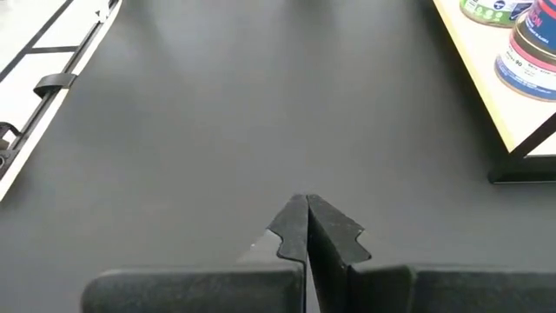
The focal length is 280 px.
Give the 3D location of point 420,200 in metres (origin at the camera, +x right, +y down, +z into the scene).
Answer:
(0.130, 0.039, 0.256)

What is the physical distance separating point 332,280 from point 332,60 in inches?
13.68

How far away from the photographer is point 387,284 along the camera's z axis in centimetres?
4.3

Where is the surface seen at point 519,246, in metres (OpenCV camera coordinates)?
(0.196, 0.072, 0.227)

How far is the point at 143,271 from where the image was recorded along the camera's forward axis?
1.35 inches

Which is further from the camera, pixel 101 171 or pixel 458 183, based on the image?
pixel 101 171

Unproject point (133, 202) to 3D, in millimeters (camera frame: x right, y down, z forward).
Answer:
(-146, 45, 283)

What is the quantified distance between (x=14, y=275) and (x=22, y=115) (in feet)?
0.76

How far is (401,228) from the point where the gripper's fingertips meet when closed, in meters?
0.17

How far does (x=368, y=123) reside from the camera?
0.31 meters

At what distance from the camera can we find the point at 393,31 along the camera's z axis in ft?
1.29

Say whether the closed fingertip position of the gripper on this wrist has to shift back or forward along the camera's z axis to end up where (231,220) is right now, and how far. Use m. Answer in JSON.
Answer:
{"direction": "forward", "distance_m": 0.153}

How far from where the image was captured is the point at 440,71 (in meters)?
0.34

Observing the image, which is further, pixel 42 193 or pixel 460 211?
pixel 42 193

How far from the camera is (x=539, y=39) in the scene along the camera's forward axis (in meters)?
0.22

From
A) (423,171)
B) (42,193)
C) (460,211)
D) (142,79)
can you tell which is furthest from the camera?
(142,79)

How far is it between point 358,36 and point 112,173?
0.36 metres

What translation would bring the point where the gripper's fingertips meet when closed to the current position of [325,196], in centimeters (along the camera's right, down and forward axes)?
(3.5, 1.8, 15.8)

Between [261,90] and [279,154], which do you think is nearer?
[279,154]

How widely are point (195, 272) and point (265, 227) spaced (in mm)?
226

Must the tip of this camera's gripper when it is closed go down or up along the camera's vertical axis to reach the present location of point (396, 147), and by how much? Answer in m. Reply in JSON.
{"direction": "up", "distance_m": 0.029}

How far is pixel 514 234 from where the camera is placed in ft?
0.76

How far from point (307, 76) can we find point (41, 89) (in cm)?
37.6

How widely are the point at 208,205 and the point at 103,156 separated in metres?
0.15

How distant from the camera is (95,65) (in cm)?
41.7

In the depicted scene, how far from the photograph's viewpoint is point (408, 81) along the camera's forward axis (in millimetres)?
339

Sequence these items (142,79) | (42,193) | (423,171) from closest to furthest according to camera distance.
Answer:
(423,171)
(42,193)
(142,79)
